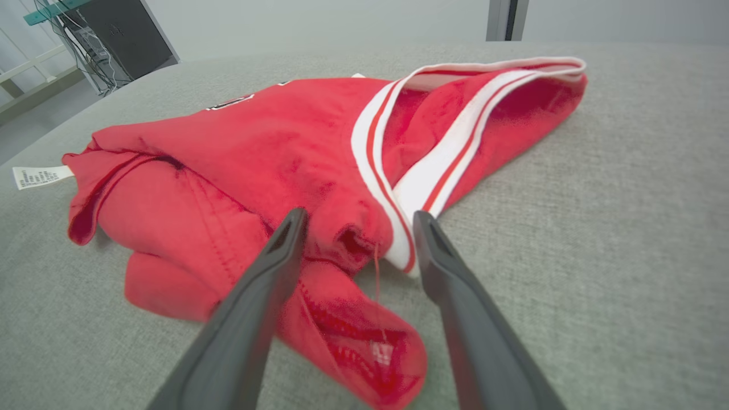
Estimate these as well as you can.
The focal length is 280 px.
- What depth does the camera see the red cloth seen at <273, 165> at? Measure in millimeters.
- Approx. 142 mm
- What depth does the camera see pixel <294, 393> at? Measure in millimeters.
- Approx. 99 mm
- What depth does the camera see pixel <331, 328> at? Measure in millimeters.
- Approx. 101 mm
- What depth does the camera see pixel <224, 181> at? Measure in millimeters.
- Approx. 141 mm
